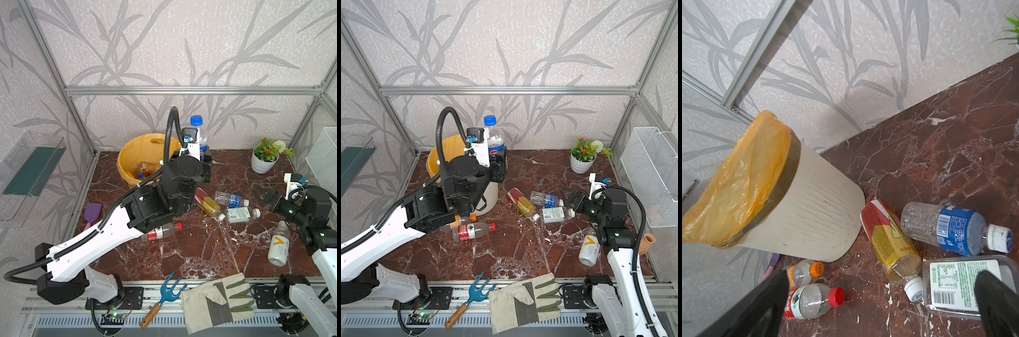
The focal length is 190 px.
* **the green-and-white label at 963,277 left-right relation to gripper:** right
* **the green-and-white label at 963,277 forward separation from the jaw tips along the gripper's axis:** 10.3 centimeters
